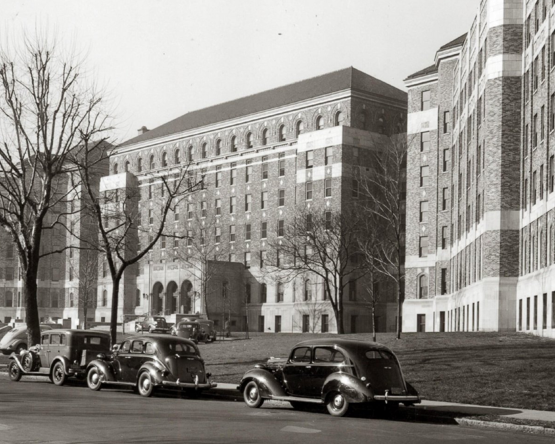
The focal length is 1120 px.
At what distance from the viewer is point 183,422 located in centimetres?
2021

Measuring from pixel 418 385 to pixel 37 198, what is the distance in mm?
29580

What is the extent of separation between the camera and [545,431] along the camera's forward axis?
19.7m

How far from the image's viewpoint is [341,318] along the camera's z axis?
246 ft

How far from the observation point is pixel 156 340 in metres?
29.0

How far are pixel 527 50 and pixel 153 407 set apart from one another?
42079 millimetres

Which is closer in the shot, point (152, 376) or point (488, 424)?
point (488, 424)

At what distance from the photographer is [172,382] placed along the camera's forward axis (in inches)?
1116

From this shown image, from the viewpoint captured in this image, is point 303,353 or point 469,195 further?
point 469,195

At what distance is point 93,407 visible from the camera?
23.1 m

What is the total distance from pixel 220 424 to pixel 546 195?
119 ft

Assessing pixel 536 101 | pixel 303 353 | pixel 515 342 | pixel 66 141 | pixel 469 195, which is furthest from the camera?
pixel 469 195

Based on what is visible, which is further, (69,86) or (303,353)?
(69,86)

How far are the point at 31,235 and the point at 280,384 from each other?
104 feet

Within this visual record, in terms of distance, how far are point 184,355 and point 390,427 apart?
31.7 feet

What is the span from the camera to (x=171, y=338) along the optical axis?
2893cm

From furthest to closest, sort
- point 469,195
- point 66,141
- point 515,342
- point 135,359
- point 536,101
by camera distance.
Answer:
point 469,195
point 536,101
point 66,141
point 515,342
point 135,359

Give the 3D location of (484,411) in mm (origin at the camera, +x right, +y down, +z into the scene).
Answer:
(4181, 3800, 22875)

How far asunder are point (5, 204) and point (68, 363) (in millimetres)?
20655

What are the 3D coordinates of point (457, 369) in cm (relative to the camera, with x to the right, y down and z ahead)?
(480, 390, 3010)

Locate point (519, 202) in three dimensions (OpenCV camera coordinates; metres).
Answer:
(13.48, -1.08, 61.98)

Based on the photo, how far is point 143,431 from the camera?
18.3m

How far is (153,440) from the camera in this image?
55.8 feet
